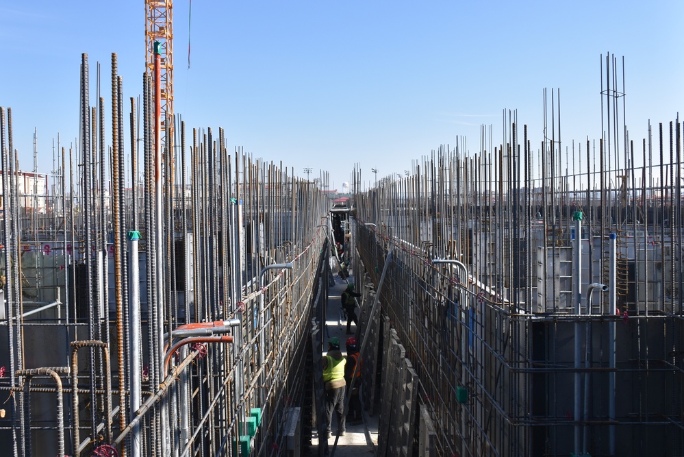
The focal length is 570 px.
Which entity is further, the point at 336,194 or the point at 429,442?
the point at 336,194

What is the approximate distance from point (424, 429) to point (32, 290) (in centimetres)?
707

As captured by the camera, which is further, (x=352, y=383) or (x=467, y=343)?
(x=352, y=383)

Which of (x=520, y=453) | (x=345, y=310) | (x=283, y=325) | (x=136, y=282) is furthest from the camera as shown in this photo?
(x=345, y=310)

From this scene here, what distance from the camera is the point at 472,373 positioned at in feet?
15.3

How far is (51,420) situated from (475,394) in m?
3.07

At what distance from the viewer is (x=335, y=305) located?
1653cm

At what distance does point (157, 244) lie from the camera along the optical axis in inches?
108

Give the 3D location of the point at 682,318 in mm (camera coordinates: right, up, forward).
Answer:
(2262, -601, 3775)

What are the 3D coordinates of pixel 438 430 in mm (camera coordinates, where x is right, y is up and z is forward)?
(981, -2053, 5773)

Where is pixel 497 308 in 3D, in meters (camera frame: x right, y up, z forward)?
(1.05, -0.54, 3.84)

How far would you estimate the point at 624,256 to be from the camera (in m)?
9.00

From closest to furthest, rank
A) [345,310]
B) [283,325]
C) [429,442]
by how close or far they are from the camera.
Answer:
[429,442] < [283,325] < [345,310]

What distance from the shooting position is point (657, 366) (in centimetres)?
388

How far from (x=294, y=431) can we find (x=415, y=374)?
1.44 metres

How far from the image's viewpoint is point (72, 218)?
4.32 m

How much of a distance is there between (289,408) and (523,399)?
3660mm

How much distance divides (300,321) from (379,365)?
1950mm

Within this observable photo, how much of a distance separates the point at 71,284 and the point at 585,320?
279 inches

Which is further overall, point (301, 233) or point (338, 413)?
point (301, 233)

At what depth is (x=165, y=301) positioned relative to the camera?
3350 millimetres

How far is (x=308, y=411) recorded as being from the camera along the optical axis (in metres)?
8.09

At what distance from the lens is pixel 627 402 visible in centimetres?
385
